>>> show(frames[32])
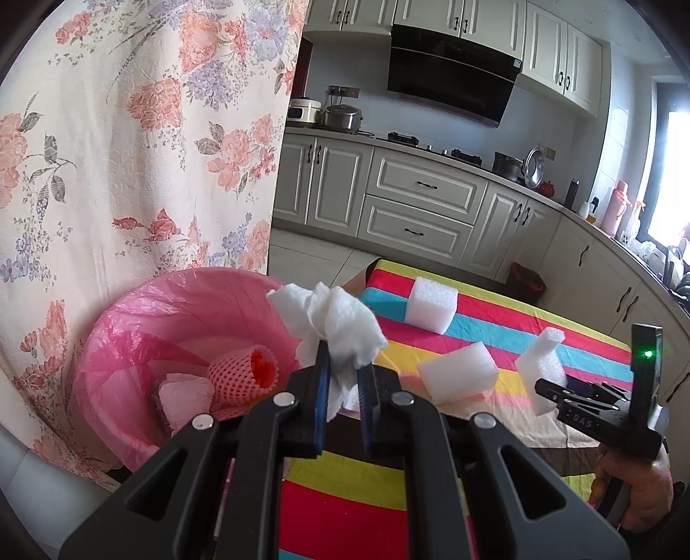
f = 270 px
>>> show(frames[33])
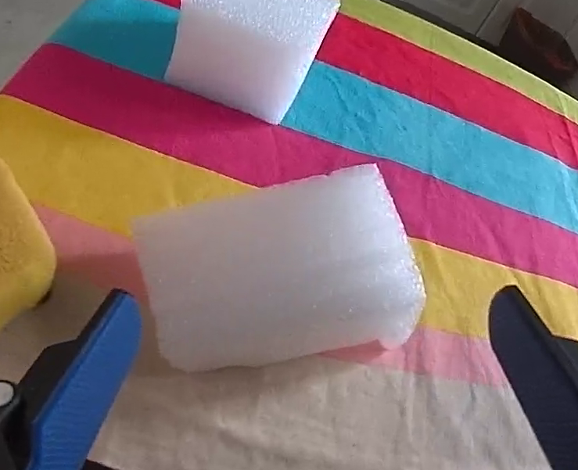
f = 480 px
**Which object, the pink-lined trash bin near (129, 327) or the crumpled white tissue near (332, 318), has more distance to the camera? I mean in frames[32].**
The pink-lined trash bin.

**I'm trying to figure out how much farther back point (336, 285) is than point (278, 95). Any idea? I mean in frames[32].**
43.0 in.

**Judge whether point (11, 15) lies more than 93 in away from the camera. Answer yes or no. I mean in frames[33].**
No.

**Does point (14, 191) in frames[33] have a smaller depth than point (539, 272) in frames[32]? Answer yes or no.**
Yes.

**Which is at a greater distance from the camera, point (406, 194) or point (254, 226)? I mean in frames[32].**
Point (406, 194).

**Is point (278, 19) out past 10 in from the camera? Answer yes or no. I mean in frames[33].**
No.

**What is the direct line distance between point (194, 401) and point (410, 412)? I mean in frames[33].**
3.3 in.

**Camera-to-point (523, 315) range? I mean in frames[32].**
17.7 in.

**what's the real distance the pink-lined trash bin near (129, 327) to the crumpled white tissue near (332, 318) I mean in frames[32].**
10.6 in.

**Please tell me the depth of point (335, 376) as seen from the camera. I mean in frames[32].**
4.5 in.

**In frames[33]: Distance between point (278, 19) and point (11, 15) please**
47.2 in.

